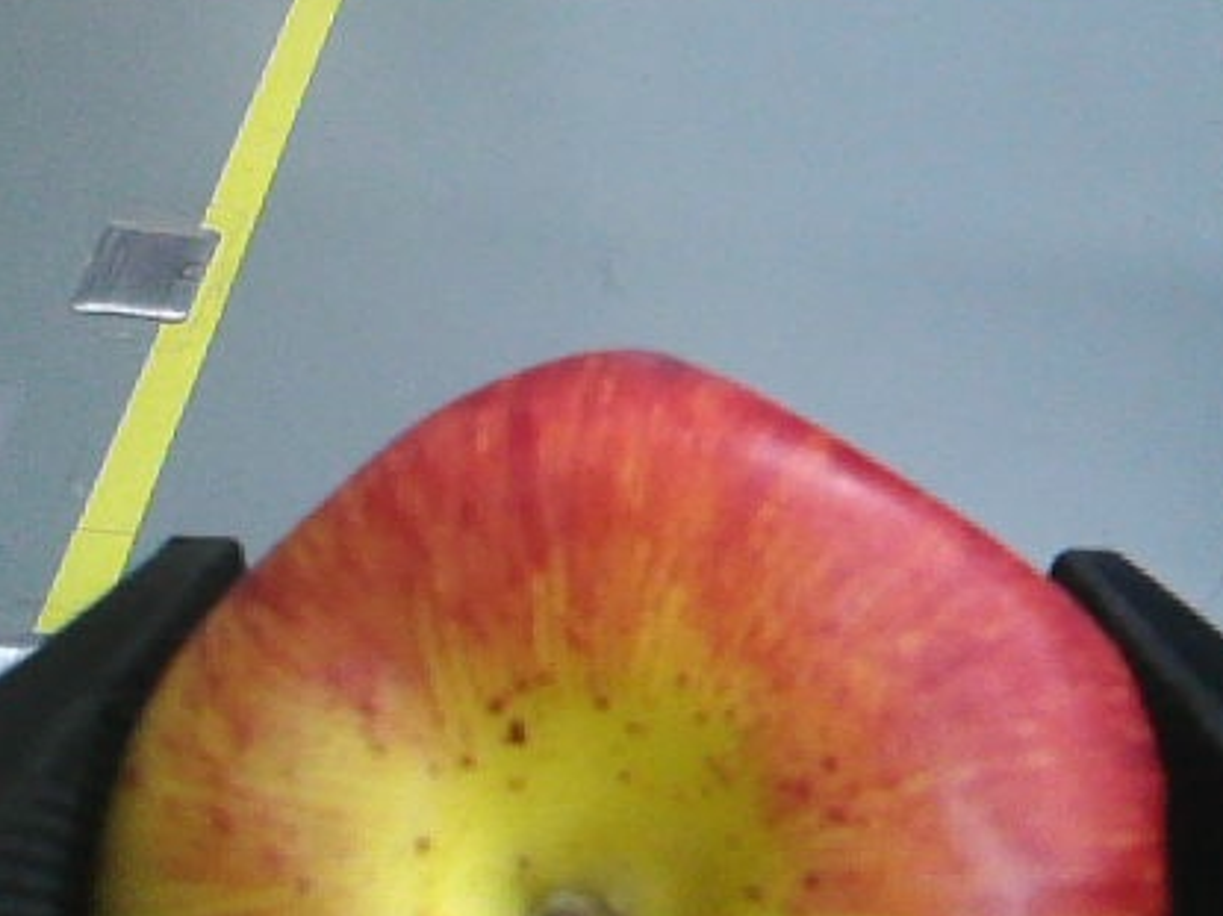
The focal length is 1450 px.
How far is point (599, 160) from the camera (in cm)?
156.8
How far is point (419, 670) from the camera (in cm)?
9.4
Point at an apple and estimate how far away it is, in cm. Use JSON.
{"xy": [632, 717], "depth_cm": 9.2}
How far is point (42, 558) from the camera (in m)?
1.303
